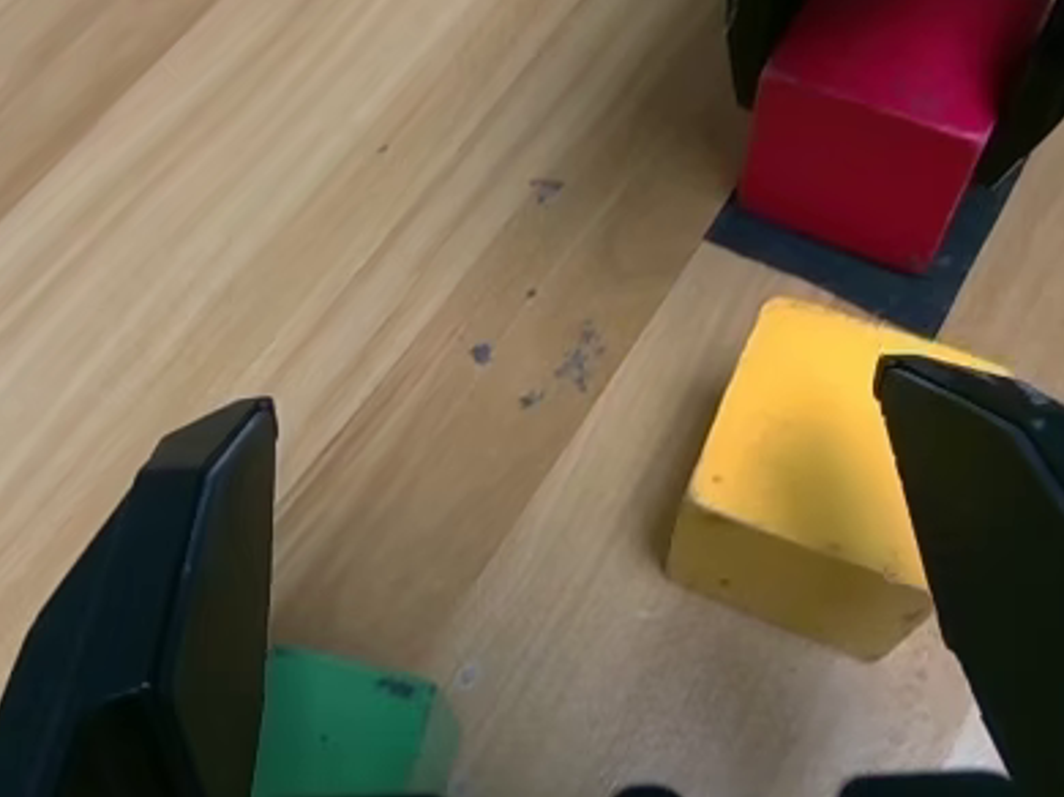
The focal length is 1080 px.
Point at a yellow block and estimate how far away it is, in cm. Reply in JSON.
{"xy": [795, 530], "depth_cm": 15.1}
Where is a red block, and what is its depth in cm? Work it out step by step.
Pixel: (888, 80)
Endpoints: (778, 49), (984, 142)
Size in the image = √((984 - 778)² + (142 - 49)²) = 226 px
Real size ≈ 3.8 cm
Distance from the camera = focal length · real size / size in the image = 1080 · 3.8 / 226 = 18.2 cm
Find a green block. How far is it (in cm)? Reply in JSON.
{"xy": [347, 727], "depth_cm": 14.7}
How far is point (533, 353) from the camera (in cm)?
21.2
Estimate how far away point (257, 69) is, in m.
0.255
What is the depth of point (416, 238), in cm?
22.8
